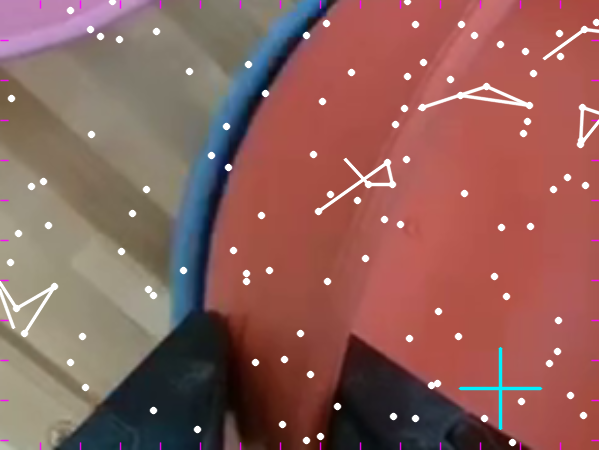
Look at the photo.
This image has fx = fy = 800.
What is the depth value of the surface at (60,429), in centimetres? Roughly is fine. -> Close to 20 centimeters.
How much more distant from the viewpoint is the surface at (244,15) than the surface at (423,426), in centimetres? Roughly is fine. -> 14 centimeters.
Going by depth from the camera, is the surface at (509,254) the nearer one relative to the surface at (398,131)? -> No
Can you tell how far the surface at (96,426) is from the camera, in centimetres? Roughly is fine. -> Maybe 7 centimeters.
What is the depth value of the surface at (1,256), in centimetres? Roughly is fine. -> About 19 centimeters.
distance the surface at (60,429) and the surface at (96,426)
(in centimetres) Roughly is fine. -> Best guess: 14 centimeters.
